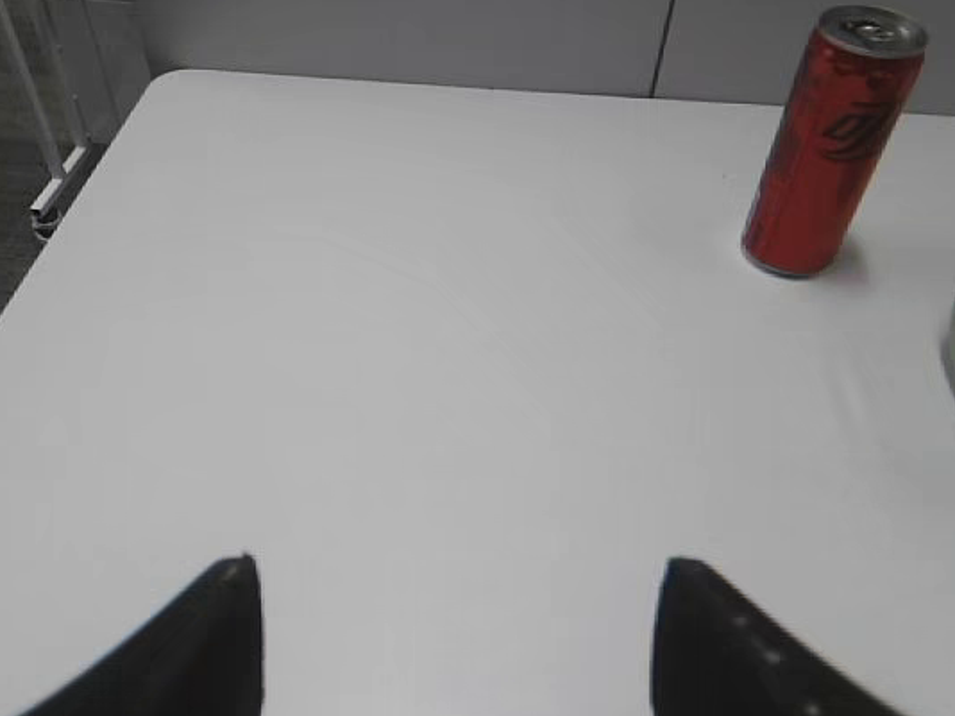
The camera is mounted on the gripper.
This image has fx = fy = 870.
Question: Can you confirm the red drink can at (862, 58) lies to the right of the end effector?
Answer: Yes

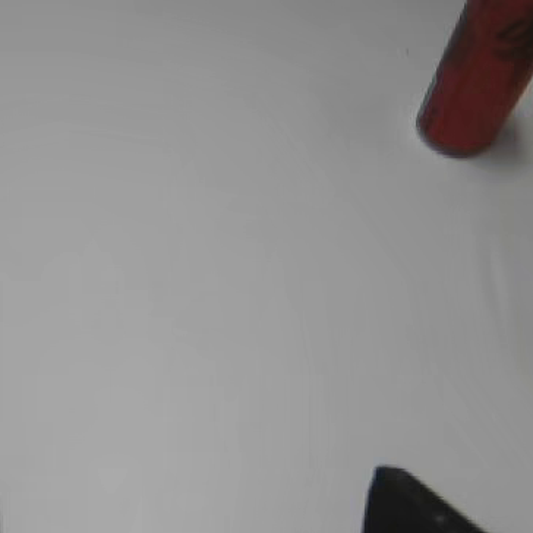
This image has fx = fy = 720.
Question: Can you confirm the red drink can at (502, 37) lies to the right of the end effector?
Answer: Yes

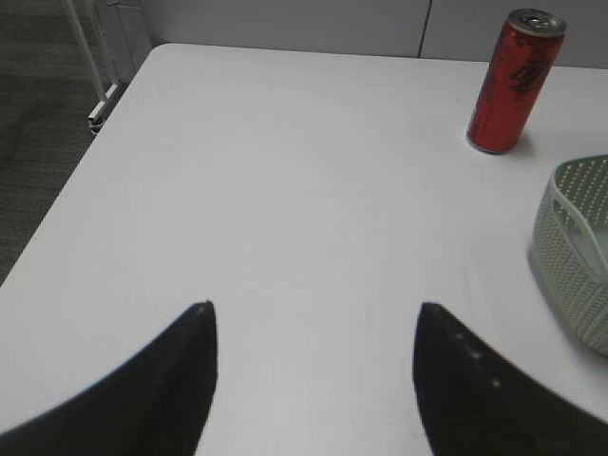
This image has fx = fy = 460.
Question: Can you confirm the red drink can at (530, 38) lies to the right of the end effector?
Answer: Yes

